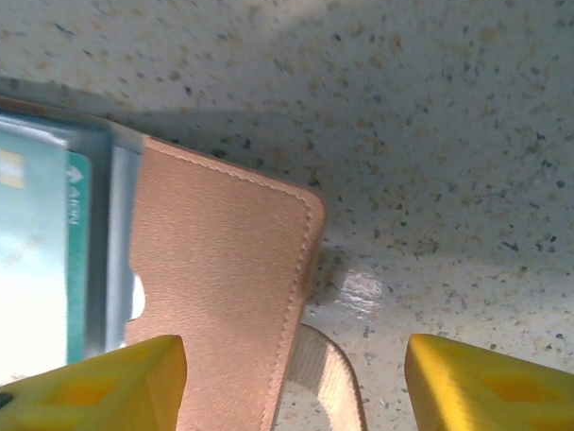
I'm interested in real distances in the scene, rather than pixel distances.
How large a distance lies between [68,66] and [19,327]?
95 millimetres

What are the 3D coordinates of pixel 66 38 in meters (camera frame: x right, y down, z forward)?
(-0.068, -0.055, 0.114)

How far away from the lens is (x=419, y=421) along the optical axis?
0.278 ft

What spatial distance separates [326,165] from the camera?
0.12 meters

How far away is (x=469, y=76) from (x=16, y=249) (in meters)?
0.15

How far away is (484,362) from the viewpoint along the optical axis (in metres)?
0.07

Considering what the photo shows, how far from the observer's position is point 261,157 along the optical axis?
117mm

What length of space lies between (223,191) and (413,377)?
0.232 ft

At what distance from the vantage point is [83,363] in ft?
0.24

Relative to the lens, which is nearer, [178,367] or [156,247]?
[178,367]

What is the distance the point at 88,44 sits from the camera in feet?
0.37

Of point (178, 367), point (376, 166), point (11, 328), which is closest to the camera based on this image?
point (178, 367)

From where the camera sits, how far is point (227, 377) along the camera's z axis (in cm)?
12.4

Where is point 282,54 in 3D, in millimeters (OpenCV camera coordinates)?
(-1, -47, 107)

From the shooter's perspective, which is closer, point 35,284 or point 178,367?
point 178,367

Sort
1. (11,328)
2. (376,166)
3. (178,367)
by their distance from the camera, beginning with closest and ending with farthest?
1. (178,367)
2. (376,166)
3. (11,328)

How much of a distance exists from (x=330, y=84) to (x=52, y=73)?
0.292 feet

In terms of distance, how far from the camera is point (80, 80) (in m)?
0.12

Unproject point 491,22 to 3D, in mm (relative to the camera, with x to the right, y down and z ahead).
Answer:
(55, -52, 97)

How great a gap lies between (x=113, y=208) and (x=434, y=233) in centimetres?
10.4

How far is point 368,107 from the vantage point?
10.8 cm

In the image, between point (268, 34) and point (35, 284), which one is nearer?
point (268, 34)
